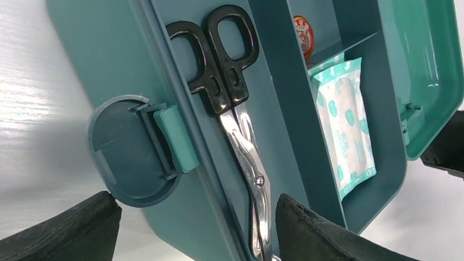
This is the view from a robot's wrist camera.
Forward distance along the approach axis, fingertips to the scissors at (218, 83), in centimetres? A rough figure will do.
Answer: 5cm
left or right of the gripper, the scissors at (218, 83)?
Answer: right
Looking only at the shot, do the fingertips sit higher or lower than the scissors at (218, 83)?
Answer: lower
